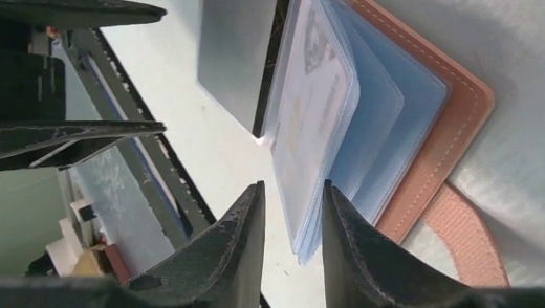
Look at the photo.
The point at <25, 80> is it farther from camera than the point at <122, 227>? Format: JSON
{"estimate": false}
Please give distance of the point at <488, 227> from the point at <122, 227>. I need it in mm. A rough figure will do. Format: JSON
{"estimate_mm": 612}
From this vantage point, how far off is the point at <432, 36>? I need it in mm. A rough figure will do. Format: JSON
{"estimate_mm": 137}
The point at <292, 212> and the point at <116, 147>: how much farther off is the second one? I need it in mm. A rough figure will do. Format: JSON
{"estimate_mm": 333}
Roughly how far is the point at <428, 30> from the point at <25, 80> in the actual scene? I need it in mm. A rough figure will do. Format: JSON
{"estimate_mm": 203}
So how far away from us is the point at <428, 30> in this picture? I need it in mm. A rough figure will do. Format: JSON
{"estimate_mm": 137}
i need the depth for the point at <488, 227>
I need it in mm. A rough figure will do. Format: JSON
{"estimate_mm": 145}
